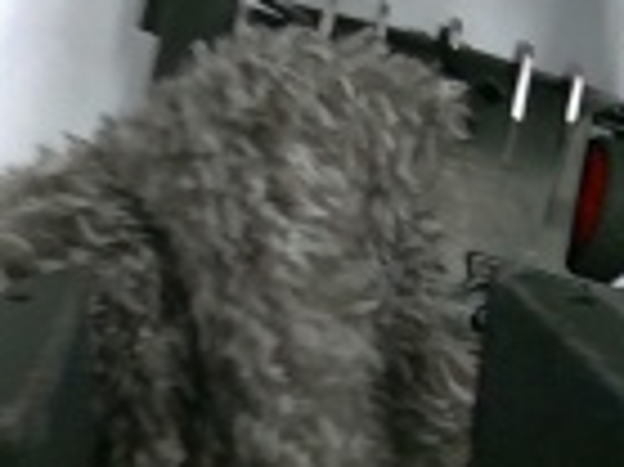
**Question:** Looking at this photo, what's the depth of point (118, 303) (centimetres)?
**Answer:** Roughly 12 centimetres.

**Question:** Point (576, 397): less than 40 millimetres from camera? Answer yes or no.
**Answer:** no

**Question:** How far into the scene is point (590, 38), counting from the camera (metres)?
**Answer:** Somewhere near 0.20 metres.

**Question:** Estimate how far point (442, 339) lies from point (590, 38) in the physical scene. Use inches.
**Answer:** ~4 inches

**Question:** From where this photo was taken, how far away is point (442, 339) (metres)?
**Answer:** Depth: 0.13 metres.

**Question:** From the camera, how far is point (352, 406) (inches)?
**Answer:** Close to 4 inches.

